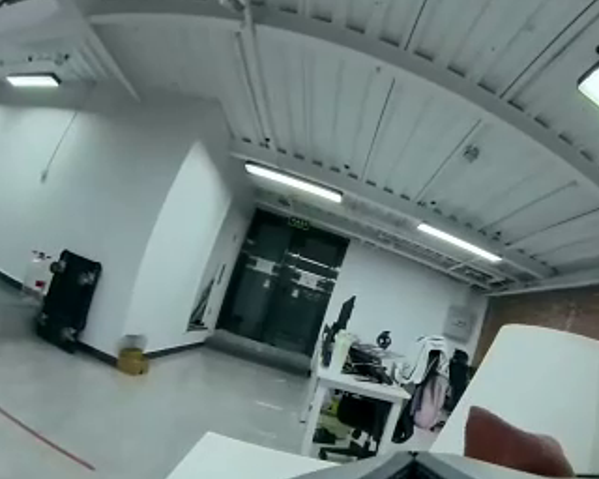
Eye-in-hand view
The camera is separated from the shade at (556, 388) by 13 cm.
The camera sees point (296, 139) at a depth of 330 cm.
Between point (517, 386) and point (322, 182), the nearer to the camera turns out to be point (517, 386).
As far as I can tell, point (171, 161) is 297 cm from the camera.
